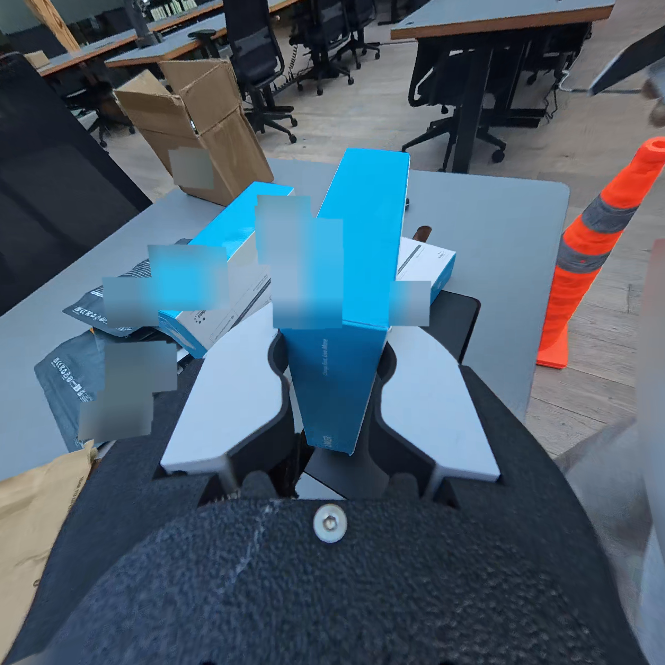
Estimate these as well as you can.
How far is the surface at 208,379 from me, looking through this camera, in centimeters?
About 8.3 centimeters.
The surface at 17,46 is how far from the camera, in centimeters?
The camera is 296.4 centimeters from the surface at 17,46.
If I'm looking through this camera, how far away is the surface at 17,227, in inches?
Roughly 20.4 inches from the viewpoint.
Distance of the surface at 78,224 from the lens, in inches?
The depth is 22.7 inches.
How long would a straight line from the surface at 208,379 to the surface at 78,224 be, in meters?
The distance is about 0.734 meters.
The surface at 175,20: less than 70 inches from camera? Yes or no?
No
